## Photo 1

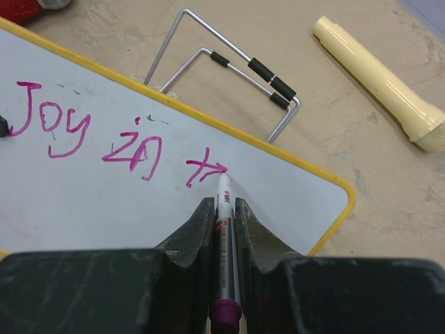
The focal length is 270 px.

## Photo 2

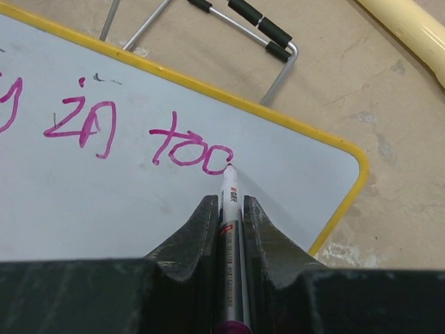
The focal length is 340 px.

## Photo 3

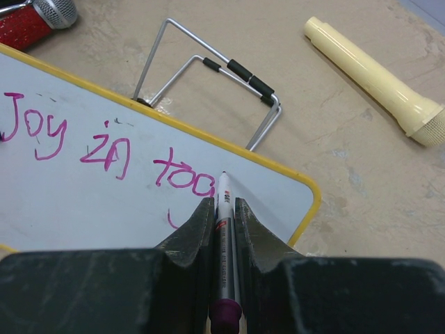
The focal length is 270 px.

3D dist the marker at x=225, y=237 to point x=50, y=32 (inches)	18.6
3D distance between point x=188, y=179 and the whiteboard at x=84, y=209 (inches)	4.0
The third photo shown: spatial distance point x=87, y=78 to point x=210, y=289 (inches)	15.6
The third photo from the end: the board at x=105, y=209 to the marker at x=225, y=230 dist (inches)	5.6
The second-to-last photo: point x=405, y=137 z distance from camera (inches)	13.1
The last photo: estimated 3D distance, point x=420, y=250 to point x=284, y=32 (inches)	13.1
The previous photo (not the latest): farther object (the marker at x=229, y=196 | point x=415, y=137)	point x=415, y=137
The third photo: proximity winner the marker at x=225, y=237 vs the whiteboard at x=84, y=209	marker
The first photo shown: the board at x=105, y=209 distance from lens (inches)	8.7
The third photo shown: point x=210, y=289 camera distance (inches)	3.7
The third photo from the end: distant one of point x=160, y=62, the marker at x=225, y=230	point x=160, y=62
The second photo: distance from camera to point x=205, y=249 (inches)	3.4
